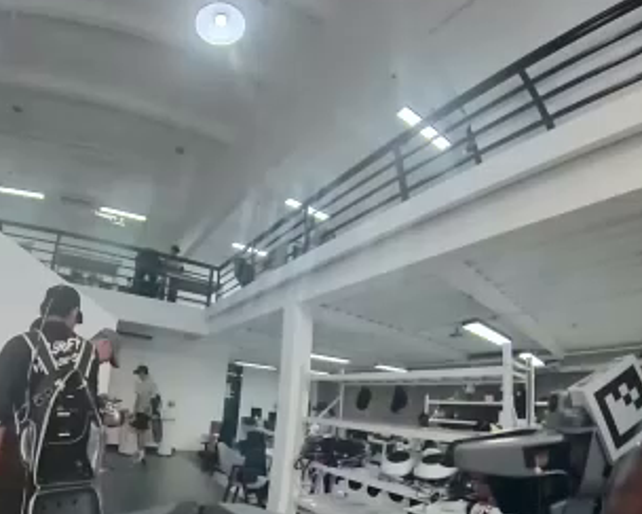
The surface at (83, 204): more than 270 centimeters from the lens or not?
yes
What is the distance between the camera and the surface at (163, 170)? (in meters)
Maybe 6.099 meters.
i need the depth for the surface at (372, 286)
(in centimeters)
I'd estimate 320.9 centimeters.
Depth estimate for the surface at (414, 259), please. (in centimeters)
Estimated at 266.1 centimeters.
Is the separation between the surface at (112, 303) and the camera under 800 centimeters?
yes
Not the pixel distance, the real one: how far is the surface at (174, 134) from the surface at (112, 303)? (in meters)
~3.313 meters
